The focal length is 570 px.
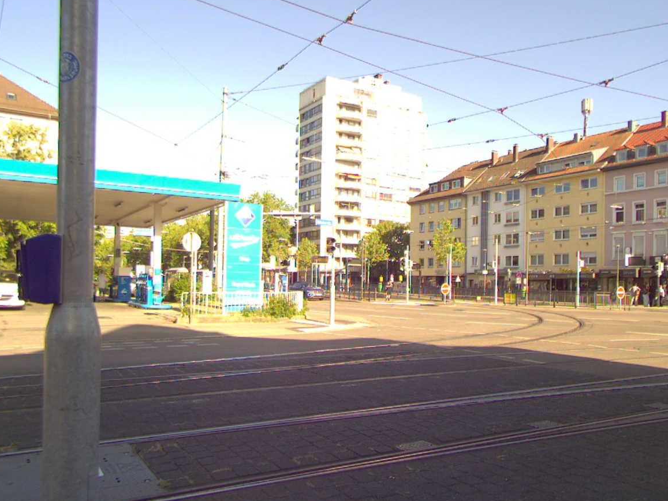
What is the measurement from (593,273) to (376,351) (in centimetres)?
6127

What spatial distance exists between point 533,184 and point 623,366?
67091 millimetres

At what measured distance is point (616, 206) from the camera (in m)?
63.2

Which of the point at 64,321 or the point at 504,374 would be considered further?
the point at 64,321

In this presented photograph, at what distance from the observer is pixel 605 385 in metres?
7.53

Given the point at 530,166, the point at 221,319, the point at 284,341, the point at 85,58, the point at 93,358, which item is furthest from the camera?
the point at 530,166

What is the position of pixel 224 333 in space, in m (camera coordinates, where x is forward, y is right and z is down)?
(14.71, -2.87, 2.10)

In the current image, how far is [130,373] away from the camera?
7.85m

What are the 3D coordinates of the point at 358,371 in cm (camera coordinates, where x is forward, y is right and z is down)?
(818, 34, 170)

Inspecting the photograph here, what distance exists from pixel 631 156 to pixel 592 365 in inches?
2358

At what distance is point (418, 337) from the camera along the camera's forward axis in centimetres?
1343

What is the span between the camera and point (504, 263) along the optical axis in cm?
7551

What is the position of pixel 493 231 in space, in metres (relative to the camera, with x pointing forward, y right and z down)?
(77.66, 21.54, -2.44)

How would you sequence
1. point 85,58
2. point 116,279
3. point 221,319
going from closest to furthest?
point 85,58, point 221,319, point 116,279

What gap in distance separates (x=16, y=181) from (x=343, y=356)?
17600 millimetres

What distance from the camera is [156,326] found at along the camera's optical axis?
617 inches

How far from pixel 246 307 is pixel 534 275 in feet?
207

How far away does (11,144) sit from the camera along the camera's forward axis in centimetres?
5098

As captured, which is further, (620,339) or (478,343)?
(620,339)

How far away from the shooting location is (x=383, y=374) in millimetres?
8119

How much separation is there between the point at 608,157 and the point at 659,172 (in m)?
6.00

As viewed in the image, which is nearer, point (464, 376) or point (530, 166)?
point (464, 376)

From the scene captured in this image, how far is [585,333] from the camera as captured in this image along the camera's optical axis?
580 inches
